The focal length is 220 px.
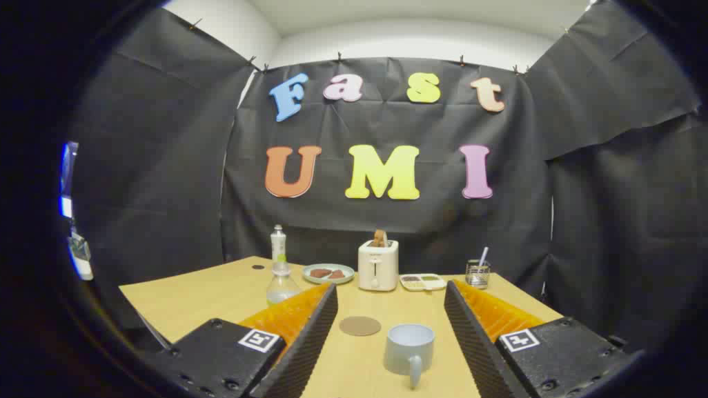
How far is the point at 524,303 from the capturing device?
1.310ft

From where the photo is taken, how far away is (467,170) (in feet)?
3.013

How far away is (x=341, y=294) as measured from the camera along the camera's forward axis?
61.7 centimetres

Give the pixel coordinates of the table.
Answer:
(180, 301)

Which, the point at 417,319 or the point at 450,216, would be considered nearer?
the point at 417,319

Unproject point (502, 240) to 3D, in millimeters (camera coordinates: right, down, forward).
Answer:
(666, 224, 836)

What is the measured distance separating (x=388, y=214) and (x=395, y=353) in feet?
2.489

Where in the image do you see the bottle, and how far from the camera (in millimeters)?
(280,276), 309 millimeters

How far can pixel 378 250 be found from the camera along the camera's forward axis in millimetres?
669

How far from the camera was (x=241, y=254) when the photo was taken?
3.486ft

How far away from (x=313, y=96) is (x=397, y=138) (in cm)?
58.6

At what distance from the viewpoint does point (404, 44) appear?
1132 mm

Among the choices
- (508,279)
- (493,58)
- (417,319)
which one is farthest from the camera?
(493,58)

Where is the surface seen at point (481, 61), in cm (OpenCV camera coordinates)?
(77.6, -106.0, 99.8)

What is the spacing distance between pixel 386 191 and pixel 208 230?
960mm

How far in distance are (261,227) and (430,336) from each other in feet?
3.250

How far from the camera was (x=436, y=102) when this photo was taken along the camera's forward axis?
1016 millimetres

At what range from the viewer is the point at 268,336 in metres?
0.072

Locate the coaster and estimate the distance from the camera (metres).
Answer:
[361, 325], 0.410 metres

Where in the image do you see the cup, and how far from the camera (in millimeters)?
(409, 352), 222 millimeters

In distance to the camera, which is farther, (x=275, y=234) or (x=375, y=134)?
(x=375, y=134)
